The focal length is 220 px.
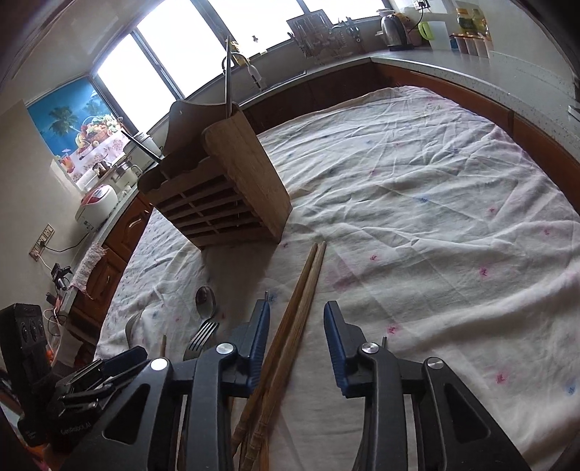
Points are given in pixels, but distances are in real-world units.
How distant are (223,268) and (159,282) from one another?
0.145m

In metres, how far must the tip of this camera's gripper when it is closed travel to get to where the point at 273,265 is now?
0.100

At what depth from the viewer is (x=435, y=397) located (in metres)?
0.050

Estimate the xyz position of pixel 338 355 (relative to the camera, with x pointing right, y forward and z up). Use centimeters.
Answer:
(1.8, 8.2, -4.3)

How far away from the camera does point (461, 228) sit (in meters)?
0.150

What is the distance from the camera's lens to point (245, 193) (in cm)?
19.9

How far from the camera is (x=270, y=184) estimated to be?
0.234 meters

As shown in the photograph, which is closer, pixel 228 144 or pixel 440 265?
pixel 440 265

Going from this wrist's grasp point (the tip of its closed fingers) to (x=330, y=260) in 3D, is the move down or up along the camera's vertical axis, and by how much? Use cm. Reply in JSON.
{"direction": "up", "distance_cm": 2.6}

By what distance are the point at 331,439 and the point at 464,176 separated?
0.864 feet

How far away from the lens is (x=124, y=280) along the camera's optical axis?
39.7cm

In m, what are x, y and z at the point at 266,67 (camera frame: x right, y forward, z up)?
(-0.204, 1.216, 1.318)

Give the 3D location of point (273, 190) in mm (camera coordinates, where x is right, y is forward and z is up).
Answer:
(-24, 238, 64)

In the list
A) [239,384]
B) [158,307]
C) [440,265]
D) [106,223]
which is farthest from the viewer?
[106,223]

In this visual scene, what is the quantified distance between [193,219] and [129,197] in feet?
3.735

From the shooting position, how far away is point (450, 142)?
0.216 metres

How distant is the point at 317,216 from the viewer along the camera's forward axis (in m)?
0.240

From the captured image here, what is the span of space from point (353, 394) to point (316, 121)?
473 mm

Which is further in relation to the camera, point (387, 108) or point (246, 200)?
point (387, 108)

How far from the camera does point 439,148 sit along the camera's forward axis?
22.0 cm

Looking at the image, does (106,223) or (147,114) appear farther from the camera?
(147,114)

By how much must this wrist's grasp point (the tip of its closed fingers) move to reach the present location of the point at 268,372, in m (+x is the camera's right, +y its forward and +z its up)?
(-0.021, 0.023, -0.059)

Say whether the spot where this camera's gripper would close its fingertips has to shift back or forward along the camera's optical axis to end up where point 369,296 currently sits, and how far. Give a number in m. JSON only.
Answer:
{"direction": "forward", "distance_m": 0.030}

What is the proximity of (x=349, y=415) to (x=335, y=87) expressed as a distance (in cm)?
124.3

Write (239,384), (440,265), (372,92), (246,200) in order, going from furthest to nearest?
(372,92), (246,200), (440,265), (239,384)

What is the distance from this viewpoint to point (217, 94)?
1.399 meters

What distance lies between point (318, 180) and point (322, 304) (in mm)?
171
